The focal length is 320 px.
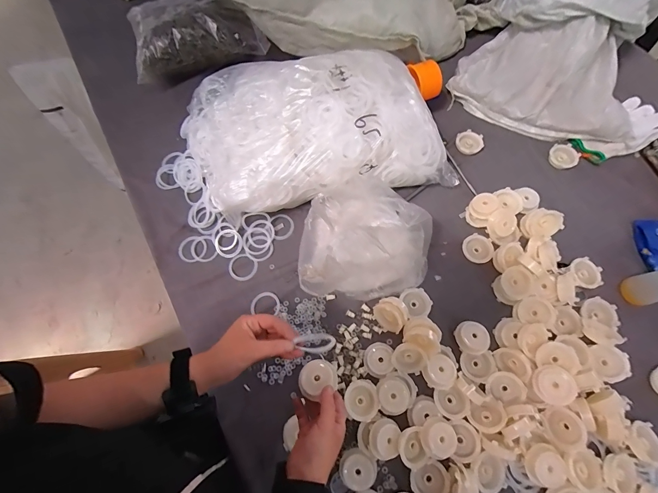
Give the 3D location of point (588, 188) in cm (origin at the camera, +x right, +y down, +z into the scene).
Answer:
(51.1, -11.4, 62.5)

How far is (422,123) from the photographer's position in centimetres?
56.7

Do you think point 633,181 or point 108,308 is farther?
point 108,308

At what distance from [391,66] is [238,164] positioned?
32.1 centimetres

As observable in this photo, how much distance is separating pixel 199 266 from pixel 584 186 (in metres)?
0.772

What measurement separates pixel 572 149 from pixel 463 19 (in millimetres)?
400

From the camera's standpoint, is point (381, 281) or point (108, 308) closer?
point (381, 281)

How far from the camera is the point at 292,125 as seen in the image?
531 millimetres

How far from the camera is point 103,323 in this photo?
1321 millimetres

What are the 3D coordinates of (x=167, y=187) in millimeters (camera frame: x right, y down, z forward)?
(-345, -127, 677)

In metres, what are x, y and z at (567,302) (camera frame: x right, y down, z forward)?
(0.402, 0.094, 0.537)

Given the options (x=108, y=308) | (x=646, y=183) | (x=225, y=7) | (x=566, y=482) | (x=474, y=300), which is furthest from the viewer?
(x=108, y=308)

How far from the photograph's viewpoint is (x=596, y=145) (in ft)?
2.132

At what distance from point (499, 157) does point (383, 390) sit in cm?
52.1

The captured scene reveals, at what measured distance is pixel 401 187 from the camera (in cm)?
63.3

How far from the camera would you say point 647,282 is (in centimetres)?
52.1

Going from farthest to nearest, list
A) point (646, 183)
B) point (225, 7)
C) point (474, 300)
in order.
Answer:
point (225, 7) > point (646, 183) > point (474, 300)

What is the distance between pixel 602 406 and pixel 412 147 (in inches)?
19.11

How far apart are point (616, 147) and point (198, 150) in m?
0.848

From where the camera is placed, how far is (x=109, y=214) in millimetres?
1539

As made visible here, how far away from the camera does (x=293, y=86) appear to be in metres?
0.536

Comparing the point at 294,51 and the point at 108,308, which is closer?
the point at 294,51

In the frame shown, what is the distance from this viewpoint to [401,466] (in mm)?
480
